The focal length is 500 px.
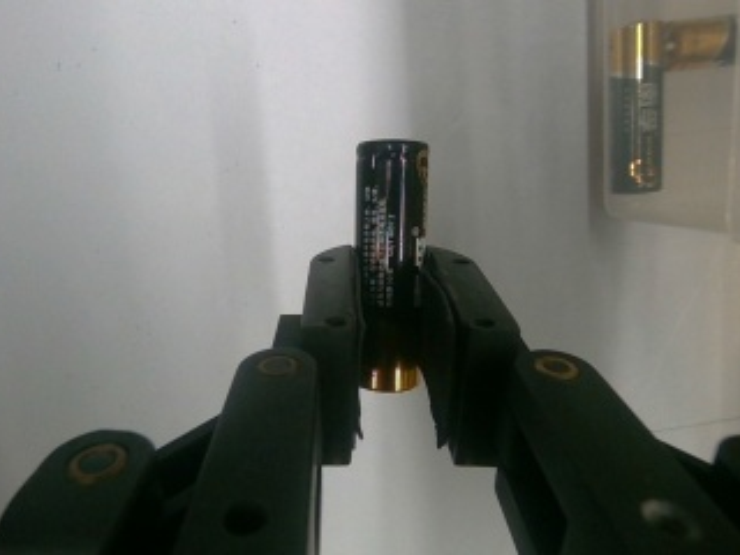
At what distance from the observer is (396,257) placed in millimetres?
100

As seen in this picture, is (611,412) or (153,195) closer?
(611,412)

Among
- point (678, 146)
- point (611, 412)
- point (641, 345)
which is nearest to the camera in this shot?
point (611, 412)

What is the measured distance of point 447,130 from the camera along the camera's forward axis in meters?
0.181

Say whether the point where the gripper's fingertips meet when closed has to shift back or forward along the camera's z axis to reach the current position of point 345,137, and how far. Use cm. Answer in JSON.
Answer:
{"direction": "forward", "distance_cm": 6.4}

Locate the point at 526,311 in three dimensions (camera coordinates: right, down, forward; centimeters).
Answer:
(6.0, 1.3, 19.8)

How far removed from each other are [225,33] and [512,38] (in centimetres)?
9.9

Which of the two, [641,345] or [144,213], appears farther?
[641,345]

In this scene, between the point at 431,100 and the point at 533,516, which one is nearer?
the point at 533,516

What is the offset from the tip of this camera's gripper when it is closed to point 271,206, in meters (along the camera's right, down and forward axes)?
(-0.039, -0.032, 0.065)

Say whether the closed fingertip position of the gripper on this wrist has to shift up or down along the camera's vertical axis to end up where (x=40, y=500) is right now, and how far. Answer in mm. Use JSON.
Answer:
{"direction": "down", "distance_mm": 17}

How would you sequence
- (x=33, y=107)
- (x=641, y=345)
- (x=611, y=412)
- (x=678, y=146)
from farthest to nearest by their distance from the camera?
1. (x=641, y=345)
2. (x=678, y=146)
3. (x=33, y=107)
4. (x=611, y=412)

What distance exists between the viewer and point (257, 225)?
178 millimetres

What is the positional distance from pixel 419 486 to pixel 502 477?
0.141 m

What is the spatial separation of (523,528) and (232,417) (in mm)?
42

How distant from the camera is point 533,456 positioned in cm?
6.9

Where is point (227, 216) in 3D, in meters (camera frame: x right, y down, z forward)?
(-0.050, -0.022, 0.176)

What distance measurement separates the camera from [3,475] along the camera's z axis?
18.3 centimetres

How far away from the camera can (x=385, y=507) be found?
0.677 ft

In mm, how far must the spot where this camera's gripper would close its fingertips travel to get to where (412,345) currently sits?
12

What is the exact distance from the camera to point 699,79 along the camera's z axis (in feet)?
0.572

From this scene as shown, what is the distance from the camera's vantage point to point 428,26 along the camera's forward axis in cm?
17.4

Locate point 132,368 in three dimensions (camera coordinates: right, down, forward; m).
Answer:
(-0.088, 0.034, 0.182)

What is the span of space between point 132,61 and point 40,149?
0.142 feet

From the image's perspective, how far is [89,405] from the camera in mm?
182

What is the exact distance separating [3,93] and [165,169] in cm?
5.6

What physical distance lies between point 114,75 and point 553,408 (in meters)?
0.168
